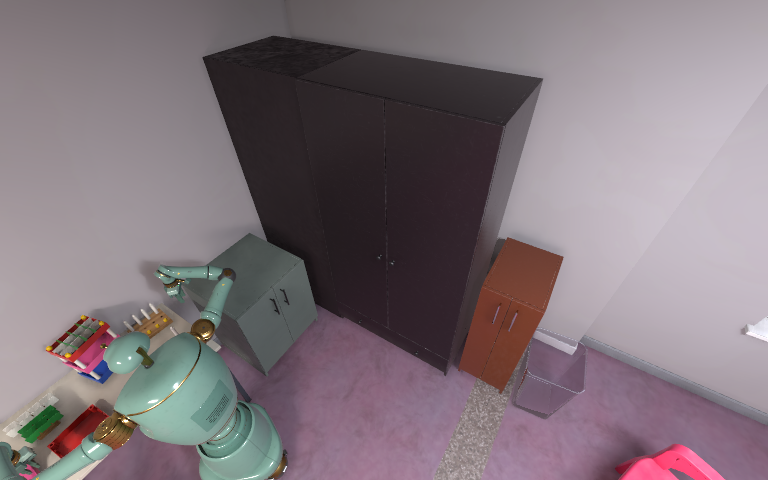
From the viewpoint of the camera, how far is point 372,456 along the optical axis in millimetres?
2196

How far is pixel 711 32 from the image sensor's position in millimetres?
1274

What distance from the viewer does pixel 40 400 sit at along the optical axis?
5.565ft

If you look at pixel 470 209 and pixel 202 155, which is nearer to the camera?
pixel 470 209

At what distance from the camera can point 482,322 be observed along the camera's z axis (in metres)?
2.054

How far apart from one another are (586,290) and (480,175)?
145.2 cm

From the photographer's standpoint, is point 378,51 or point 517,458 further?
point 517,458

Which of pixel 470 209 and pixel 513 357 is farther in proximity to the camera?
pixel 513 357

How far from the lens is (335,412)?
2.397 meters

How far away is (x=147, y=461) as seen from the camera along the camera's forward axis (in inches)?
86.56

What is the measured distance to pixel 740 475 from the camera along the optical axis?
2087mm

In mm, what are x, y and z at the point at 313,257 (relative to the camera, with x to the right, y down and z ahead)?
(-537, 133, 2570)

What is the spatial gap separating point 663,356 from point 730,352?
1.190ft

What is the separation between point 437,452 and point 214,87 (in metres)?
2.657

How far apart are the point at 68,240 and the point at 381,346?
2.076 meters

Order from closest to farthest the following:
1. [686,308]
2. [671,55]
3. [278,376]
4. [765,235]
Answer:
[671,55] < [765,235] < [686,308] < [278,376]

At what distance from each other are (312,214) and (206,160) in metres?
0.730

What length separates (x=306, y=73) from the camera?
64.54 inches

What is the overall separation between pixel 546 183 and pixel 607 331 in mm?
1393

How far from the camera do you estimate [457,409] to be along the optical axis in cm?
239.7

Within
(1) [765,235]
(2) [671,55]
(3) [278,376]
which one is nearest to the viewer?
(2) [671,55]

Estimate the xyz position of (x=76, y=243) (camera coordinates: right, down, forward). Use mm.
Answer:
(-1532, 17, 1681)

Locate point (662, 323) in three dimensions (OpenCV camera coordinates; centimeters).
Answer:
(187.2, 56.1, 226.8)
